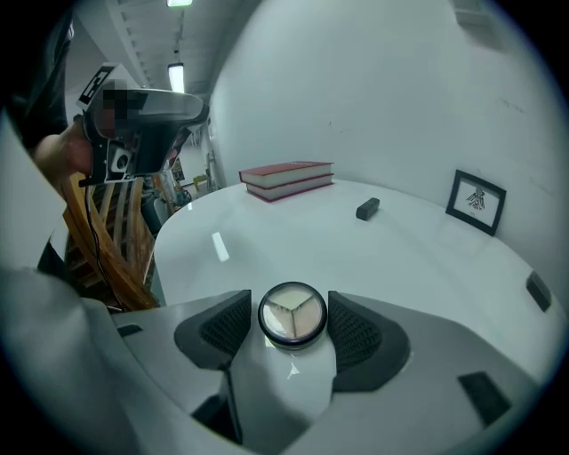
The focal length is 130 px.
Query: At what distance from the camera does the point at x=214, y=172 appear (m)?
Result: The camera is 3.281 m from the point at x=214, y=172.
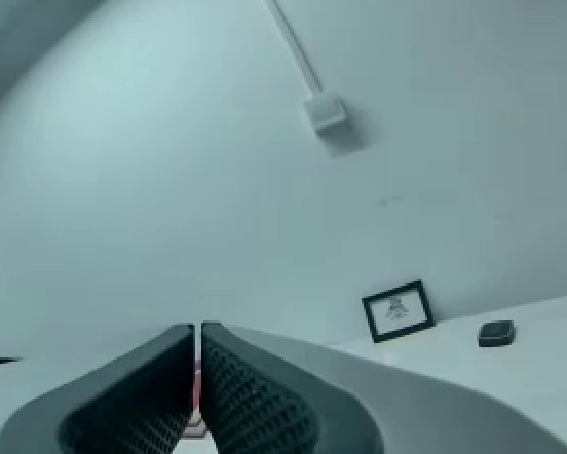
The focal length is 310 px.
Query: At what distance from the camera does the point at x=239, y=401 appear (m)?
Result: The camera is 0.091 m from the point at x=239, y=401.
